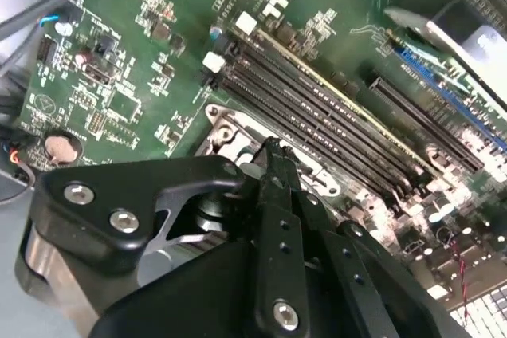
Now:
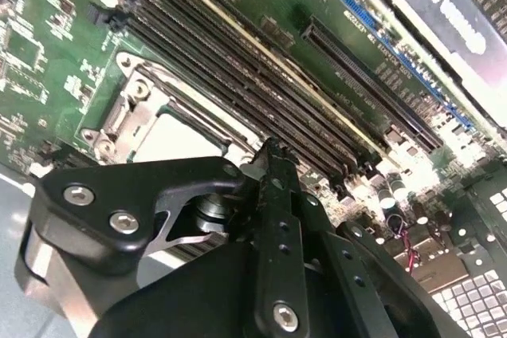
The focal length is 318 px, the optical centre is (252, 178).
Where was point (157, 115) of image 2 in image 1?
[238, 155]
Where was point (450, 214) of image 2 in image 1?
[486, 223]
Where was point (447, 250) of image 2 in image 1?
[490, 256]
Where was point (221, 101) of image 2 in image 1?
[293, 140]
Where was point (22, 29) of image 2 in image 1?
[126, 89]
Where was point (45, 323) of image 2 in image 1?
out of view
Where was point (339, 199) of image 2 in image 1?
[396, 217]
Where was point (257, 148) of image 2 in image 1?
[322, 177]
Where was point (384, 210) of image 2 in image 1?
[430, 224]
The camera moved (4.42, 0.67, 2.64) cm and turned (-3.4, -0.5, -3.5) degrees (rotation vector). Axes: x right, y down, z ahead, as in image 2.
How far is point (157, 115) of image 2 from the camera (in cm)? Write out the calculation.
Match in image 1: (238, 155)
Lens distortion: small
With the camera's turn undone = (238, 155) rotated by (3.4, 0.5, 3.5) degrees = (243, 135)
Parallax in x = 243 − 157 = 86 px
Pixels from centre = 243 − 252 = -9 px
Depth = (focal length × move right − pixels from centre × move ahead) / parallax = (318 × 4.42 − (-9) × 2.64) / 86 = (1405.56 − (-23.76)) / 86 = 1429.32 / 86 = 16.6 cm
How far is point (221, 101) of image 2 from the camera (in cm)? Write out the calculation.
Match in image 1: (293, 140)
Lens distortion: small
With the camera's turn undone = (293, 140) rotated by (3.4, 0.5, 3.5) degrees = (299, 123)
Parallax in x = 299 − 221 = 78 px
Pixels from centre = 299 − 252 = 47 px
Depth = (focal length × move right − pixels from centre × move ahead) / parallax = (318 × 4.42 − 47 × 2.64) / 78 = (1405.56 − 124.08) / 78 = 1281.48 / 78 = 16.4 cm
